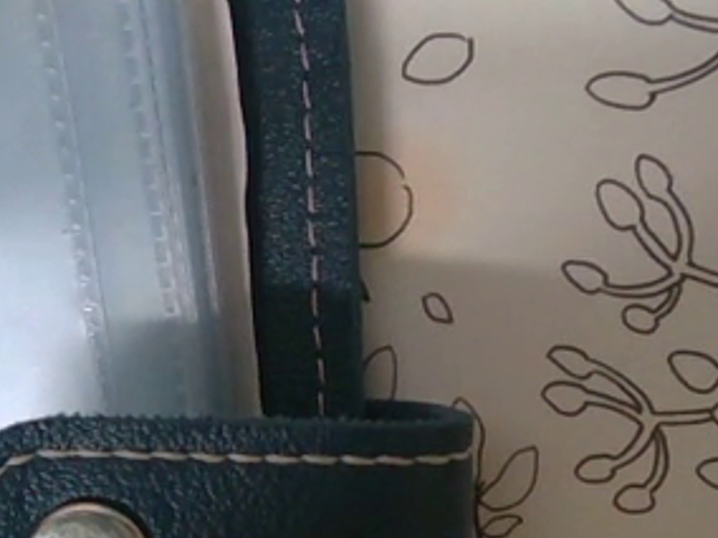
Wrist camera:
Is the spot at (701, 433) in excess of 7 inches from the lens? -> no
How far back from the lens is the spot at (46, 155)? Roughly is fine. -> 3 inches
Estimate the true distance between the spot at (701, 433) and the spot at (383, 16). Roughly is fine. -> 2 inches
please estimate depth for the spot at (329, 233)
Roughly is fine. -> 3 inches
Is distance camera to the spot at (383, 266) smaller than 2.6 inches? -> no
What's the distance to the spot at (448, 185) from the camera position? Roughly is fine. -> 3 inches
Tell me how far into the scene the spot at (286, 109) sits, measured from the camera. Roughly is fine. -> 3 inches
